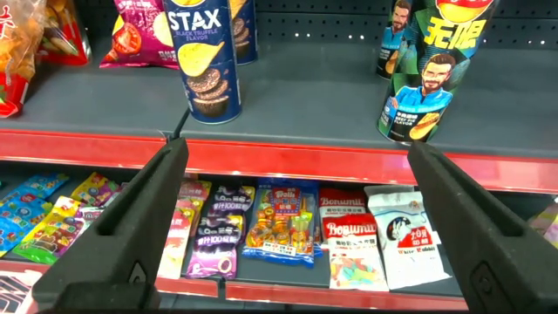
the spot at (378, 40) rearward offset from the spot at (525, 147) - 7.7 inches
camera-to-spot at (134, 26) distance - 16.4 inches
the spot at (472, 160) distance to camera - 12.3 inches
range to the spot at (382, 51) - 16.4 inches
